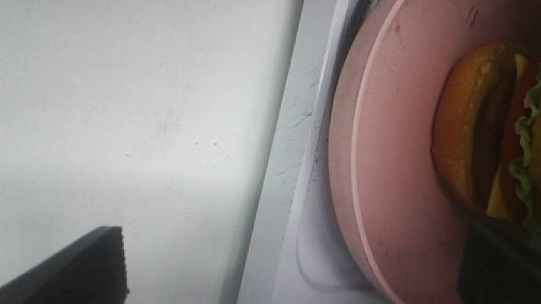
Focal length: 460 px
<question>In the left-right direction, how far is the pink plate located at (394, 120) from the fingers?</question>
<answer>Right 6.2 cm</answer>
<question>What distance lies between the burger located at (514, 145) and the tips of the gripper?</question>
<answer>16.9 cm</answer>
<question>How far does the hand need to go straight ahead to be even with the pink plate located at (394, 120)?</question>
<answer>15.3 cm</answer>
